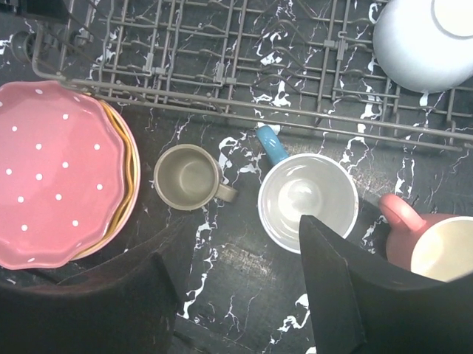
Which sideways direction, as seen in the image, moves the gripper toward the pink mug at x=440, y=245? Format: JSON
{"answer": "right"}
In the direction the gripper is pointing, would moving 14 cm leave the fingertips short of the dish rack at x=244, y=62? Format: JSON
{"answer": true}
For the dish rack at x=244, y=62 to end up at the pink mug at x=440, y=245, does it shift right or left? Format: JSON
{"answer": "right"}
